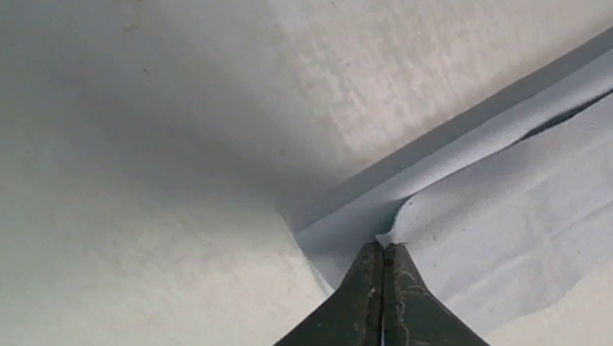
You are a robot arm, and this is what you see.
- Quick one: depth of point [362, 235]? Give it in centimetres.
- 15.7 cm.
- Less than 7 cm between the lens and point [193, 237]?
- No.
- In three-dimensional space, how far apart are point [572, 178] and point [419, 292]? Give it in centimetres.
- 9.3 cm.
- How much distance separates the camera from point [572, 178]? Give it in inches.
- 6.7 in.
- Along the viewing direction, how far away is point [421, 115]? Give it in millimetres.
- 144 mm.
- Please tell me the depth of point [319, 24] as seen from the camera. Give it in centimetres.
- 12.5 cm.
